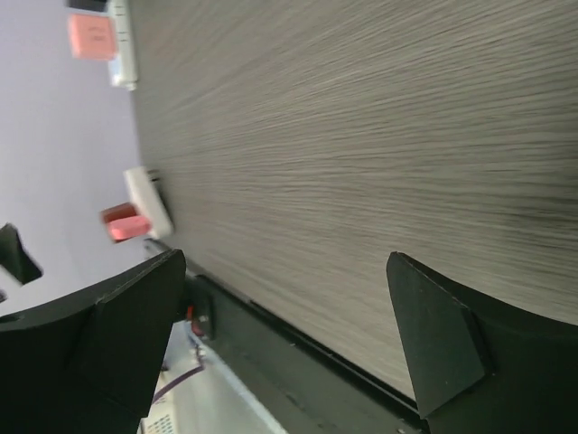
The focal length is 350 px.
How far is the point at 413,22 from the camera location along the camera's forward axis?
0.568 feet

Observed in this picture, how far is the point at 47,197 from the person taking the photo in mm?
693

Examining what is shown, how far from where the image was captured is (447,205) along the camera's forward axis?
0.174 m

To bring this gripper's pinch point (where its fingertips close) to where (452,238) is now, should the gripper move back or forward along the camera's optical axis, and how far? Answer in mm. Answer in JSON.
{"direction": "forward", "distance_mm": 26}

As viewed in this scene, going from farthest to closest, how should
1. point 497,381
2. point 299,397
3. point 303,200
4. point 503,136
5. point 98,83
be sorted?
point 98,83 → point 299,397 → point 303,200 → point 503,136 → point 497,381

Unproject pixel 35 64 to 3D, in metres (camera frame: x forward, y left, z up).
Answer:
(0.658, 0.479, 0.285)

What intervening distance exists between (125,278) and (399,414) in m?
0.201

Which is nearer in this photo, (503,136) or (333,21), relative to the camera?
(503,136)

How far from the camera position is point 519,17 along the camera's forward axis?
13.6 centimetres

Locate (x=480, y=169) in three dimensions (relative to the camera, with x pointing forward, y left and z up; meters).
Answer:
(0.158, -0.085, 0.021)

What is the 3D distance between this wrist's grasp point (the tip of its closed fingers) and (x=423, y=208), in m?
0.085

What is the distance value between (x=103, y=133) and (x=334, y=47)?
0.663 m

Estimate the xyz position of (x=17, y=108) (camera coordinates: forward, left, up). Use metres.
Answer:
(0.651, 0.507, 0.202)

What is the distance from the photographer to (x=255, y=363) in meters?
0.399

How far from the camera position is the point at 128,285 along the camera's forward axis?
0.101 m

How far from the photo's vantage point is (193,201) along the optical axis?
1.627ft

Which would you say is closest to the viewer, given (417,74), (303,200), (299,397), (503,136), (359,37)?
(503,136)

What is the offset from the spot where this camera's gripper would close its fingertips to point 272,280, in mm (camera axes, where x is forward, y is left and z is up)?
(191, 15, -44)

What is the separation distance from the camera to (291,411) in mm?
346

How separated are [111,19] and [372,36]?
60.0 centimetres

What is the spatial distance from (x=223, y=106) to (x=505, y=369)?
349 millimetres

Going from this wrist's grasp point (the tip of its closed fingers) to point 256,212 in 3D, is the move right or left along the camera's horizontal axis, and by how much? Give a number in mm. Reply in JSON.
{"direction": "left", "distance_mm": 29}

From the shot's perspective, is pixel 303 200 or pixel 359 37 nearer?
pixel 359 37

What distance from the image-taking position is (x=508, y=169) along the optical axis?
0.148 m

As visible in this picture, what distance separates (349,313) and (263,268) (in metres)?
0.122

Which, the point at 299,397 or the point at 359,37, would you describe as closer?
the point at 359,37

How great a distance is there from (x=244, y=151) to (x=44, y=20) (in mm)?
605
